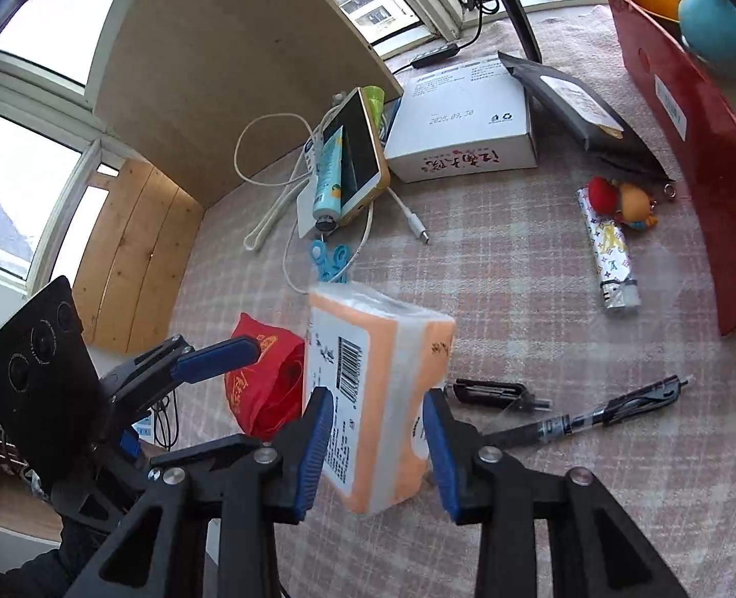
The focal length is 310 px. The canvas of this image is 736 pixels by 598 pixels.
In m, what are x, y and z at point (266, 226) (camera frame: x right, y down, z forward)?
(-0.130, -0.093, 0.379)

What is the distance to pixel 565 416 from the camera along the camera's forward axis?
130 millimetres

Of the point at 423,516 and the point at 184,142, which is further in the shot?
the point at 184,142

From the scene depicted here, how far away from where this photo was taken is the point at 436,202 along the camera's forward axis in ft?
0.761

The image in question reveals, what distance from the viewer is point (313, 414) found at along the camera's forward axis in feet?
0.317

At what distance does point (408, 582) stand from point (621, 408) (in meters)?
0.168

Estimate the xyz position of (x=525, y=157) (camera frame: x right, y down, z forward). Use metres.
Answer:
(0.107, -0.098, 0.180)

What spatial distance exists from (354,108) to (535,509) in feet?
1.034

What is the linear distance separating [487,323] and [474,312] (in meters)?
0.012

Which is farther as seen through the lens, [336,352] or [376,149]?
[376,149]

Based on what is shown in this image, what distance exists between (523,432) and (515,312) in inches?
2.74

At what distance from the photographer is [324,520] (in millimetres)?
194

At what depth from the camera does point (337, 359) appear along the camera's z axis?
14.1cm

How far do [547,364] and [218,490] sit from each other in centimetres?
16.1

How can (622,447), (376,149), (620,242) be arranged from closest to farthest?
(622,447)
(620,242)
(376,149)

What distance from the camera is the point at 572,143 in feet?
0.565

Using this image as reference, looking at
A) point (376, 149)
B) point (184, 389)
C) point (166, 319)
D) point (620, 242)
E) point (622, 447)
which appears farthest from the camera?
point (166, 319)

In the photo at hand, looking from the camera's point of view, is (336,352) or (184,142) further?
(184,142)

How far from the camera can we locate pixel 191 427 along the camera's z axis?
1.170 feet

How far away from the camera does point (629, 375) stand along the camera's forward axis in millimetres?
115

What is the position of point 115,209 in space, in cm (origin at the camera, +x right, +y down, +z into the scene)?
(-57.6, -21.0, 52.0)

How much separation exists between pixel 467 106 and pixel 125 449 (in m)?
0.332

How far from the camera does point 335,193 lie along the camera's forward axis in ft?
0.825
